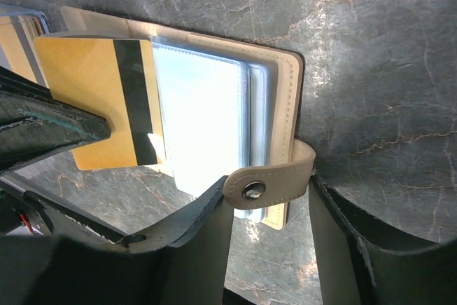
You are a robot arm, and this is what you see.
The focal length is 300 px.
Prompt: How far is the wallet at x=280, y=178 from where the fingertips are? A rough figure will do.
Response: About 2 centimetres

